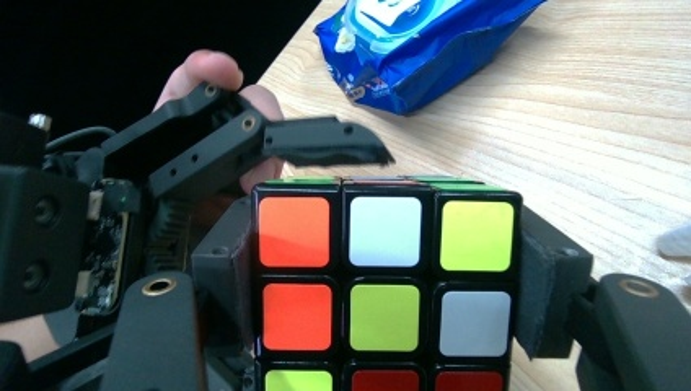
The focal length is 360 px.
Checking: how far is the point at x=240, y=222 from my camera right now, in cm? 8.4 cm
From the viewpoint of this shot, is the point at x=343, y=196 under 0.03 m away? no
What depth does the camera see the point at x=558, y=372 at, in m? 0.146 m
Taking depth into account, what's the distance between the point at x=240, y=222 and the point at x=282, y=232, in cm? 1.2 cm
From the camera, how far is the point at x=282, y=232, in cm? 8.0 cm
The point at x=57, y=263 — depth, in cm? 10.6 cm
